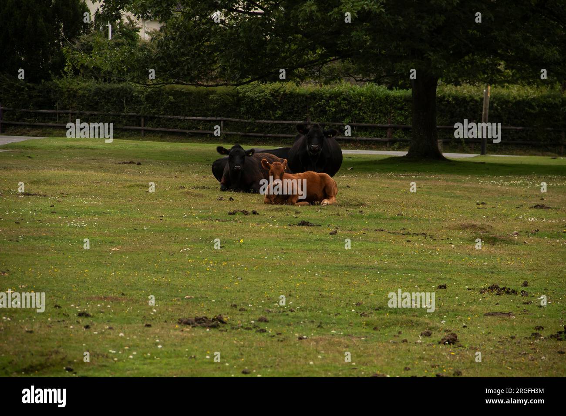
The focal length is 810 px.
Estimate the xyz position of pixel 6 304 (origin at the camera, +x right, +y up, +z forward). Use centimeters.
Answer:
(-312, -109, 916)

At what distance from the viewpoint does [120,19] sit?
34.3 meters

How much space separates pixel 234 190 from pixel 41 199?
16.9ft

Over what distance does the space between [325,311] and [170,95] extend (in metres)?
43.1

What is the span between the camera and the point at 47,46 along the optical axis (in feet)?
172

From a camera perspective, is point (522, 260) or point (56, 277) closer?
point (56, 277)

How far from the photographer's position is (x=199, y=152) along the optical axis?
3878 cm

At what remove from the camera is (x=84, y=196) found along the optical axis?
19375 mm

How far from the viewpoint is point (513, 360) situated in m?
7.92

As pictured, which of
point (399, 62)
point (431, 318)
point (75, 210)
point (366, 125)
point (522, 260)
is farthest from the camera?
point (366, 125)

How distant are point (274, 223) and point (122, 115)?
124 feet

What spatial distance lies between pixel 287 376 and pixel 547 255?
27.6 feet

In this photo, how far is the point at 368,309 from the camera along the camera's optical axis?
386 inches

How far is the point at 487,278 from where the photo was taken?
39.4ft

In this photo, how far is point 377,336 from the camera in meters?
8.68

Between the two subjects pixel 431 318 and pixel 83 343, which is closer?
pixel 83 343

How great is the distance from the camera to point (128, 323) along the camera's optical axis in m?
8.59

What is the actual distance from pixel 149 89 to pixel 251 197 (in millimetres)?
32247

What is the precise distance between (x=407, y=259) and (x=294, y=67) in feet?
66.6

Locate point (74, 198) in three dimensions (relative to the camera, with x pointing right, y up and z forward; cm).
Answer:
(-489, 23, 1903)

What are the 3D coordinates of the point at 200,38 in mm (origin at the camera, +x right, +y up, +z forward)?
(-3251, 6735, 32188)

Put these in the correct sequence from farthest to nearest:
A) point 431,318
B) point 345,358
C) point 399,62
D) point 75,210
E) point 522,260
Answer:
point 399,62 > point 75,210 > point 522,260 > point 431,318 > point 345,358

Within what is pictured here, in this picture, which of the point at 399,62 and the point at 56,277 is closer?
the point at 56,277
